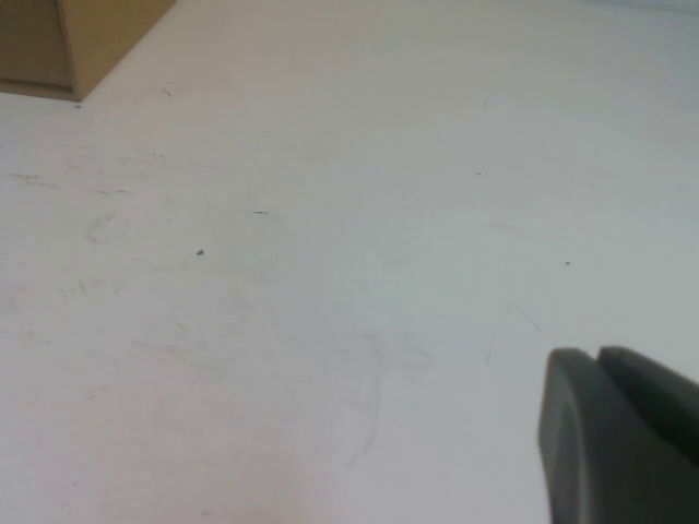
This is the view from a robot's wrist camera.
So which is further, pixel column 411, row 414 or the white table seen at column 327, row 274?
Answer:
the white table seen at column 327, row 274
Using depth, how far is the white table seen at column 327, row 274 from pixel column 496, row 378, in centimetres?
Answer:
9.9 cm
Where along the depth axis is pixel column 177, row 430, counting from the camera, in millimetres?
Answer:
260 mm
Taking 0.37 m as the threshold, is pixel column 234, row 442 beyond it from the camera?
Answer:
no
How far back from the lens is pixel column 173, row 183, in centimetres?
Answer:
38.8 cm
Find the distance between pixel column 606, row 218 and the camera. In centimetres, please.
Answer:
39.0 cm
